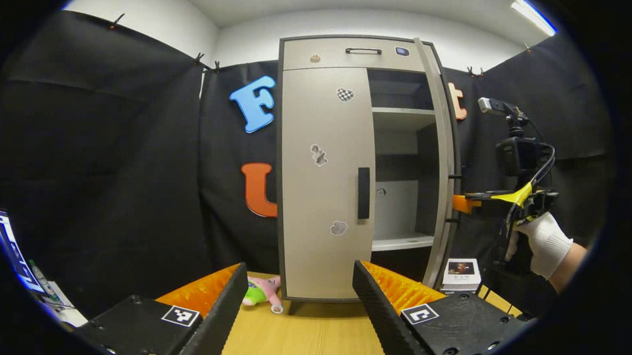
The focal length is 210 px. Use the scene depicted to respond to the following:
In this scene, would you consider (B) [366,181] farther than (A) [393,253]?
No

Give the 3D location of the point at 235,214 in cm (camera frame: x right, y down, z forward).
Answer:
(-41.9, 22.1, 102.2)

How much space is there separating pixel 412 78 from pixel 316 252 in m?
0.70

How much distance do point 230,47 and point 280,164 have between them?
111.3 cm

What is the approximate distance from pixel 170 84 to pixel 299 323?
1.29 m

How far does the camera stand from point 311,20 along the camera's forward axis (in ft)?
3.35

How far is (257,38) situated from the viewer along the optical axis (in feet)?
3.35

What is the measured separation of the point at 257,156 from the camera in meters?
1.01

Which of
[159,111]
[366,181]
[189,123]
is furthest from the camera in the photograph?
[189,123]

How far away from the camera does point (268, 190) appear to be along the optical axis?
40.01 inches

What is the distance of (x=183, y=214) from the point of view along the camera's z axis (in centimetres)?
85.6

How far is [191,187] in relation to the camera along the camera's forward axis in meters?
0.92

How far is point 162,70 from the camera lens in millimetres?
659

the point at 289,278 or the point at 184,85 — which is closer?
the point at 289,278

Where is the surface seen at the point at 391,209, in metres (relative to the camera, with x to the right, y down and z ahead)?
(0.320, 0.152, 0.838)

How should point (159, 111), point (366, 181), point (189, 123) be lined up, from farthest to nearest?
point (189, 123)
point (159, 111)
point (366, 181)

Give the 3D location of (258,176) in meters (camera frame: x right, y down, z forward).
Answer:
(-0.285, -0.005, 1.011)

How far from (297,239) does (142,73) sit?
99.7cm

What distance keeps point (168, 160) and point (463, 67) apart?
1874mm

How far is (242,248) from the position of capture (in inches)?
41.05

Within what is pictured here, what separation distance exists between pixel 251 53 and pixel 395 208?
48.74 inches

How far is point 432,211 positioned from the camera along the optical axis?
26.61 inches

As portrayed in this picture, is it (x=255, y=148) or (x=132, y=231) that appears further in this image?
(x=255, y=148)
